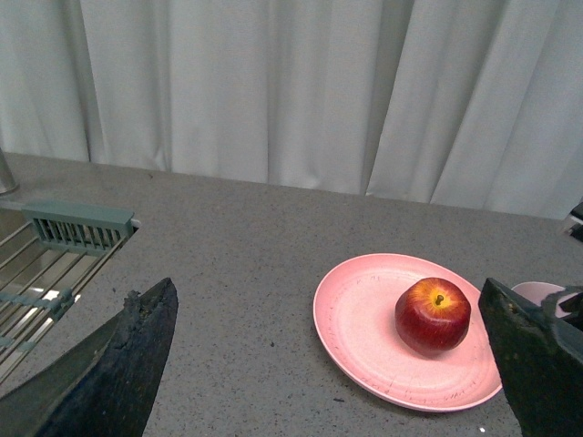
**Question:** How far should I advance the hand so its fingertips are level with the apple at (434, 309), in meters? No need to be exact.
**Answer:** 0.20

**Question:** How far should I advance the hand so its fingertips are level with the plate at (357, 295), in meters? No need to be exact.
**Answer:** 0.29

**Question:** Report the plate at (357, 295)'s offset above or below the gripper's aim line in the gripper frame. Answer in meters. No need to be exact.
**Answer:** down: 0.26

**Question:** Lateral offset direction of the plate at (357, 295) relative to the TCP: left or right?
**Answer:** right

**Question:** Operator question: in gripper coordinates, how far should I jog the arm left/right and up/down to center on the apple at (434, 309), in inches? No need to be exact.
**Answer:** right: 6; down: 8

